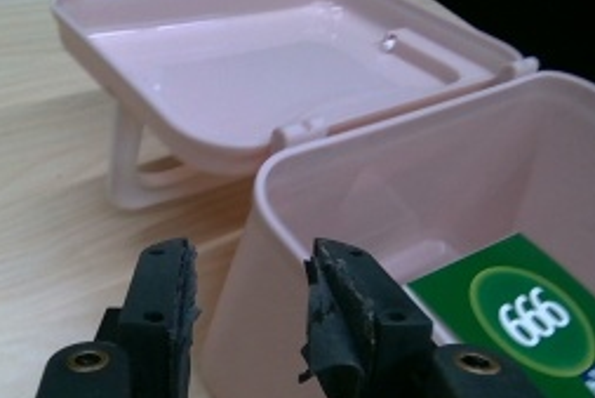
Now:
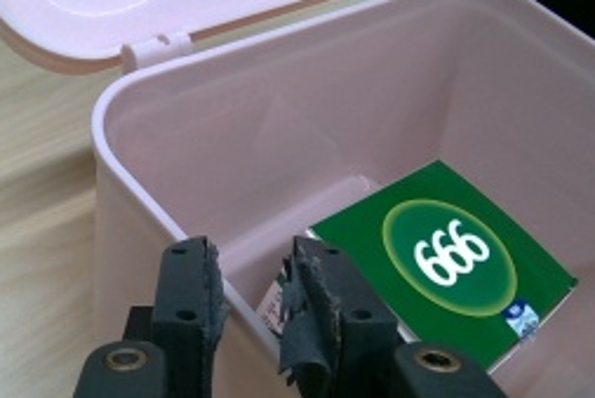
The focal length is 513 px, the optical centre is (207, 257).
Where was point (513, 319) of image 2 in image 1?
[593, 381]
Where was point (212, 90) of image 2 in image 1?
[335, 165]
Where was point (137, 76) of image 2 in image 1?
[286, 155]
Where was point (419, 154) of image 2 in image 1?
[498, 226]
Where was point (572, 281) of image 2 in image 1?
out of view
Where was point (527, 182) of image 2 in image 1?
out of view
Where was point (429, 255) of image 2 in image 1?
[512, 317]
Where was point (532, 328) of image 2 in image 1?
out of view
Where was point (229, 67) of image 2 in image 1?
[351, 148]
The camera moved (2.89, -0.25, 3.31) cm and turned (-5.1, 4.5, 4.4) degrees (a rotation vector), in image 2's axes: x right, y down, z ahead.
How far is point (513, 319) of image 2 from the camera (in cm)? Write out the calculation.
In image 1: (593, 381)
Lens distortion: small
With the camera's turn undone = (593, 381) rotated by (5.1, -4.5, -4.4) degrees = (534, 302)
Shift in x = 534 − 513 = 21 px
Pixels from centre = 534 − 207 = 327 px
Depth = (focal length × move right − pixels from centre × move ahead) ÷ shift = (513 × 2.89 − 327 × 3.31) ÷ 21 = (1482.57 − 1082.37) ÷ 21 = 400.2 ÷ 21 = 19.1 cm
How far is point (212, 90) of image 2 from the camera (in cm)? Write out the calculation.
In image 1: (335, 165)
Lens distortion: small
With the camera's turn undone = (335, 165) rotated by (5.1, -4.5, -4.4) degrees = (286, 111)
Shift in x = 286 − 212 = 74 px
Pixels from centre = 286 − 207 = 79 px
Depth = (focal length × move right − pixels from centre × move ahead) ÷ shift = (513 × 2.89 − 79 × 3.31) ÷ 74 = (1482.57 − 261.49) ÷ 74 = 1221.08 ÷ 74 = 16.5 cm
